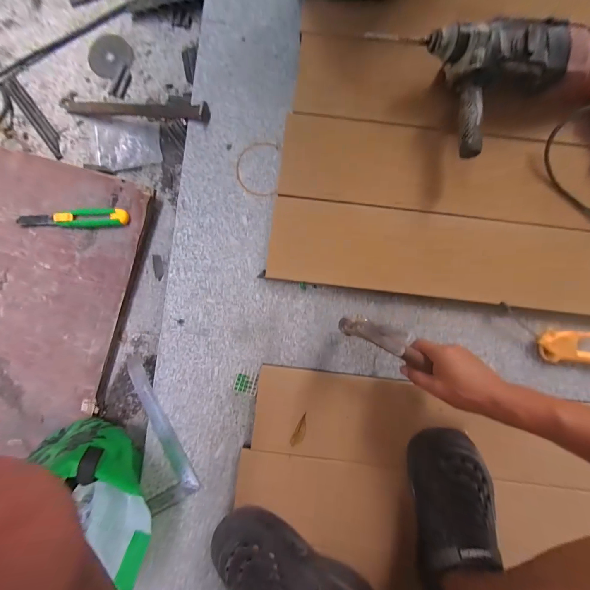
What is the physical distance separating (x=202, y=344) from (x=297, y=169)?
0.362 metres

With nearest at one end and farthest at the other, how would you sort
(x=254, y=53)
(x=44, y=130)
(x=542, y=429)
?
1. (x=542, y=429)
2. (x=254, y=53)
3. (x=44, y=130)

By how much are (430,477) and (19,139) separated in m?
1.022

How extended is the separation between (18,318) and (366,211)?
0.715 meters

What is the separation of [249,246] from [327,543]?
53.3cm

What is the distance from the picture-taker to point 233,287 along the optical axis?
534 millimetres

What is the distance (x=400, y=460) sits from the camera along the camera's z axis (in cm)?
50.4

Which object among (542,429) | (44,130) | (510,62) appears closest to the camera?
(542,429)

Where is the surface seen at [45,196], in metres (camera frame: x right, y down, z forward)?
(-0.500, -0.198, 0.578)

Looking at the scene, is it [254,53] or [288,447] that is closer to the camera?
[288,447]

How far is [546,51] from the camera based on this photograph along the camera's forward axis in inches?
17.23

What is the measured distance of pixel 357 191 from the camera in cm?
53.1

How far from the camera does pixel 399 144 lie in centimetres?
49.7

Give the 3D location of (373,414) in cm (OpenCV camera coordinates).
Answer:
(14.0, 21.3, 51.4)

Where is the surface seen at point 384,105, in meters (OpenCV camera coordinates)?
(0.150, -0.316, 0.479)

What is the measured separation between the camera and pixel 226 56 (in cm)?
54.5

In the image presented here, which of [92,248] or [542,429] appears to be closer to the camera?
[542,429]

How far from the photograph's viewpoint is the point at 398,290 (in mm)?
529

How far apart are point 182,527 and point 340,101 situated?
31.43 inches

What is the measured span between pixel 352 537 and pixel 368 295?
420 mm

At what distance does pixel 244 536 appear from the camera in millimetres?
438

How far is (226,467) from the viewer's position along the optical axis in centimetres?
52.5

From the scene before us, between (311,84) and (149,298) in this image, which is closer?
(311,84)
